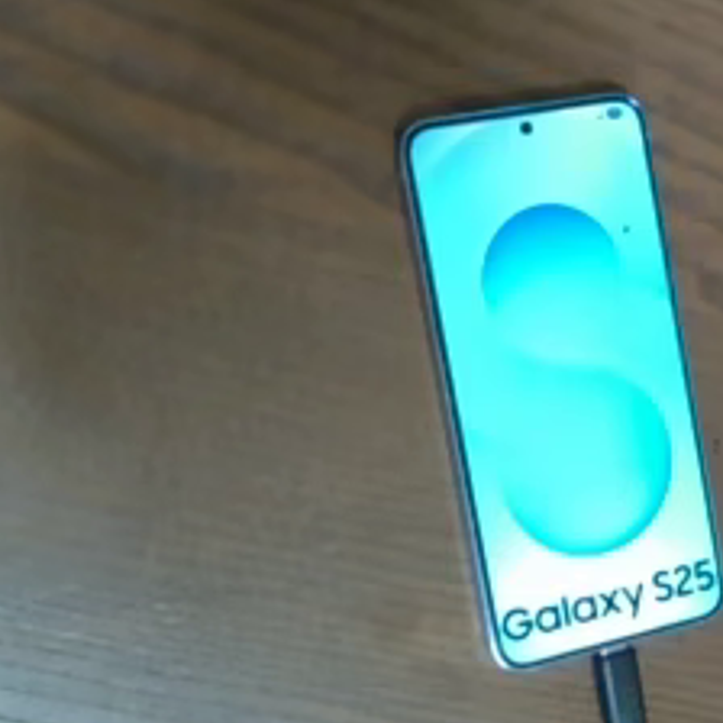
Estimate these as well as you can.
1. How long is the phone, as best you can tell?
14.6 cm.
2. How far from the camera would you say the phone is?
27.4 cm.
